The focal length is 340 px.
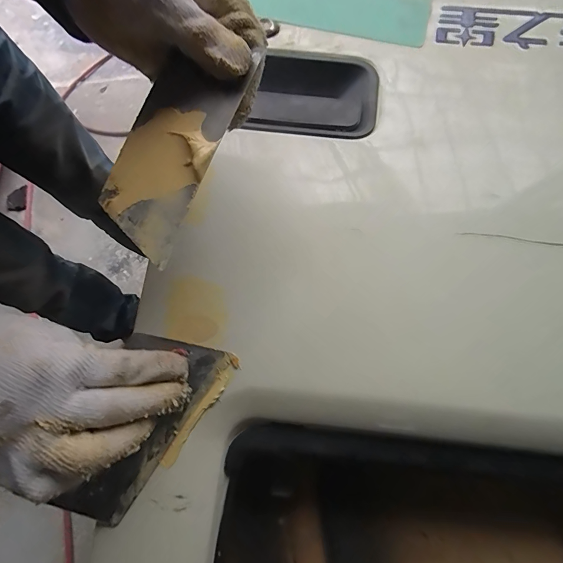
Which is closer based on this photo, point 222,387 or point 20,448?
point 20,448

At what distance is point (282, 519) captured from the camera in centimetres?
33.1

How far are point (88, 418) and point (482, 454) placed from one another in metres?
0.289

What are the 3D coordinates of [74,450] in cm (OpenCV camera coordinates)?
(-11.9, 9.8, 19.4)

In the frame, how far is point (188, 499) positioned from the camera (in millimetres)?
252

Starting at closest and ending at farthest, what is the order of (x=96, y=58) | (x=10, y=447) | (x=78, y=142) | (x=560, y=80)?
(x=10, y=447) → (x=560, y=80) → (x=78, y=142) → (x=96, y=58)

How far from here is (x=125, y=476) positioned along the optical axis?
24.4 centimetres

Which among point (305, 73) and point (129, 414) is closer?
point (129, 414)

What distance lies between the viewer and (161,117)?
214 millimetres

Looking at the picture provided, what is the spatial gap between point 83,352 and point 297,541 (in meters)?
0.276

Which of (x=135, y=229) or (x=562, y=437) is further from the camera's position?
(x=562, y=437)

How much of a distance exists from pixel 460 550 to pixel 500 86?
0.451m

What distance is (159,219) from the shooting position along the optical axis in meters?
0.198

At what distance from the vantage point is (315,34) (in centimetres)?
36.5

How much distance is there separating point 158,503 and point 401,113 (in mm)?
402

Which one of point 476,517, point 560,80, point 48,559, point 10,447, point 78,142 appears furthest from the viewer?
point 48,559

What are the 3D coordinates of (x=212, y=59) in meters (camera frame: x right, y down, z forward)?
(-0.040, -0.127, 0.193)

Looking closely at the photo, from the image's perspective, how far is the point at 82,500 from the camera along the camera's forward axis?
0.232m

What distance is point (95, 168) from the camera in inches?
24.28

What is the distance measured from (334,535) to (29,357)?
0.315 m

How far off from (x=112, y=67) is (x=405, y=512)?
5.846 ft

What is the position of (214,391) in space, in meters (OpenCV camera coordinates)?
(-0.052, 0.085, 0.261)

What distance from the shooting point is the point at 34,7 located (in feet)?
5.082
